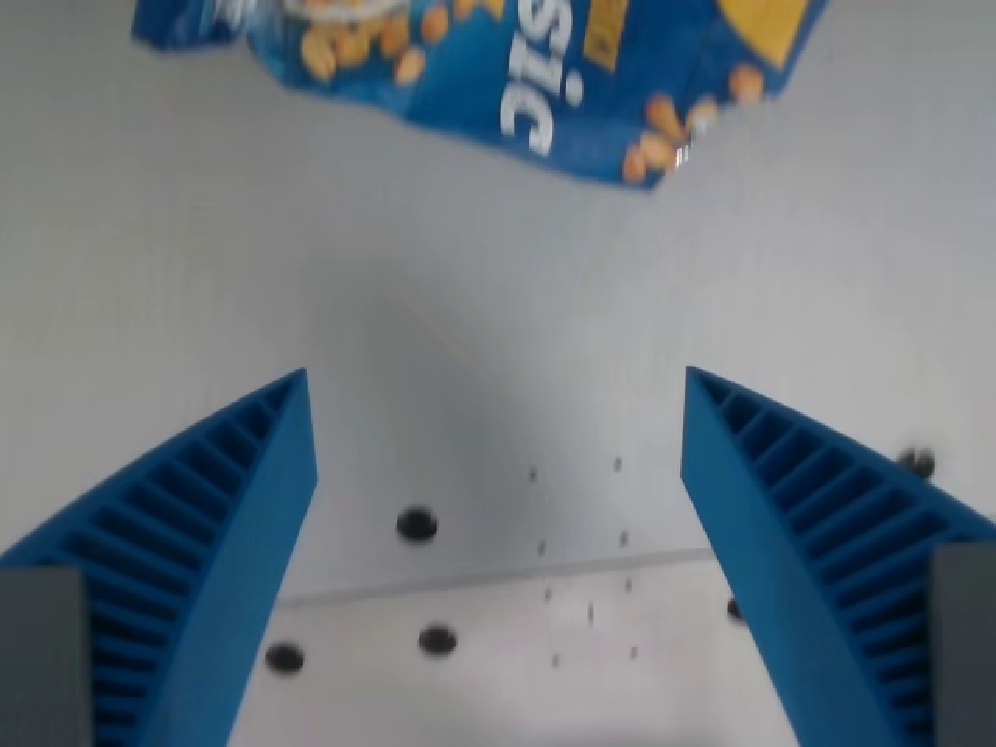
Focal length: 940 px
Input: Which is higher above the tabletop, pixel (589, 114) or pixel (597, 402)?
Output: Pixel (589, 114).
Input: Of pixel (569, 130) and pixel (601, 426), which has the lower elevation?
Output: Pixel (601, 426).
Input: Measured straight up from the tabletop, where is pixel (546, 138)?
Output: Roughly 19 mm.
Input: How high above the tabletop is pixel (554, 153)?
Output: Roughly 19 mm.
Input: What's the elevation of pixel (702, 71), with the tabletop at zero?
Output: Roughly 30 mm.
